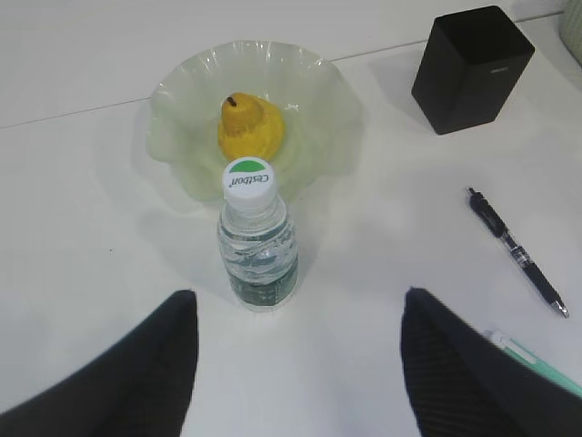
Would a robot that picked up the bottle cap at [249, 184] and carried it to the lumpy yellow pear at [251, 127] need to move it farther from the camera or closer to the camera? Farther
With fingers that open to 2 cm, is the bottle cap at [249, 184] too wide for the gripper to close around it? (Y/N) Y
